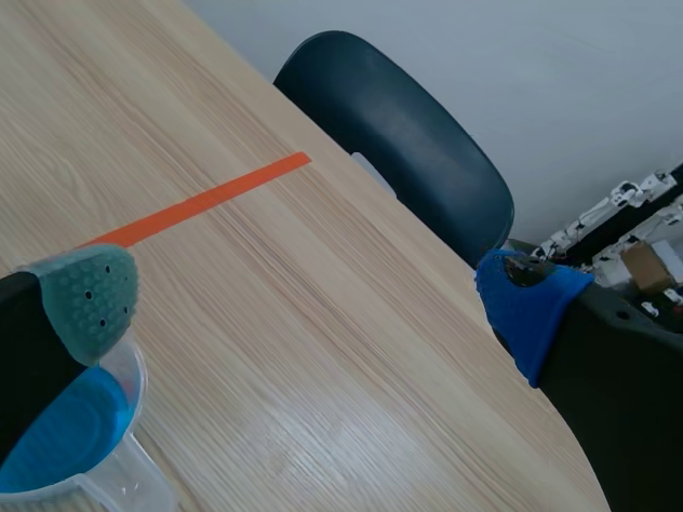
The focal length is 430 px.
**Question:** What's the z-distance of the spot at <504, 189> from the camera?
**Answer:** approx. 0.556 m

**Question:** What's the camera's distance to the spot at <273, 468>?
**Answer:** approx. 0.313 m

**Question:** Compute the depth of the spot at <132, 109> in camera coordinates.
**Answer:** approx. 0.459 m

